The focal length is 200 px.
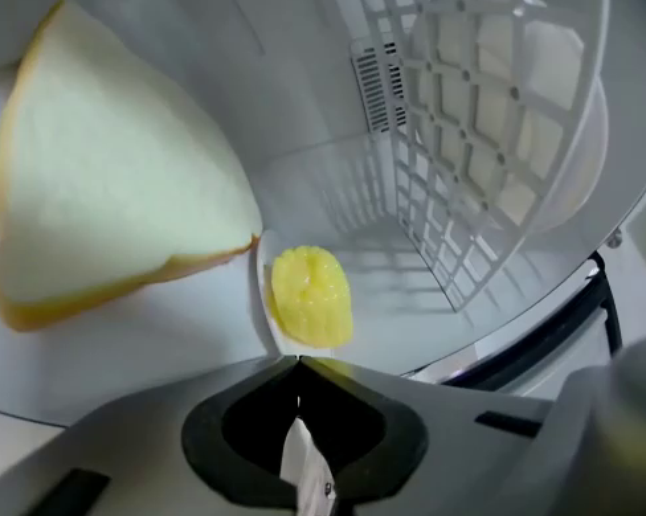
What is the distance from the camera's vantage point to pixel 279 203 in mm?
228

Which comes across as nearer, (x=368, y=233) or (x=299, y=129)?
(x=299, y=129)

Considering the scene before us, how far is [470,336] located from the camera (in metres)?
0.19

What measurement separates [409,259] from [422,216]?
67 mm

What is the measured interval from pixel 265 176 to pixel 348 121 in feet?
0.34

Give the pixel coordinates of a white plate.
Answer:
[265, 294]

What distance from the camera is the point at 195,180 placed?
65mm

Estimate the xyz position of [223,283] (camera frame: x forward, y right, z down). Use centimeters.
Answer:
(9.2, -5.0, 1.3)

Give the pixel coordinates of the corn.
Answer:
(311, 297)

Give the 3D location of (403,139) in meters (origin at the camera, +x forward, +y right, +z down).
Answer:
(0.173, 0.080, -0.113)

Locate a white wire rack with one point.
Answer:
(465, 114)

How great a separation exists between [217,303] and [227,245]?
0.097 feet

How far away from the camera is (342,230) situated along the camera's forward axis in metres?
0.29

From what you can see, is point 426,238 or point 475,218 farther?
point 426,238

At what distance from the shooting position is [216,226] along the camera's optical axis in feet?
0.24

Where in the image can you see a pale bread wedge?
(107, 179)

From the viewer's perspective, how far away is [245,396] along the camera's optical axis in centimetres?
6.2

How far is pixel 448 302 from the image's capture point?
213mm

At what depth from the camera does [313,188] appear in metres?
0.23

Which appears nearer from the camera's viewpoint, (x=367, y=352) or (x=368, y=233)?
(x=367, y=352)

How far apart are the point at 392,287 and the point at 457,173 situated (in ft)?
0.49
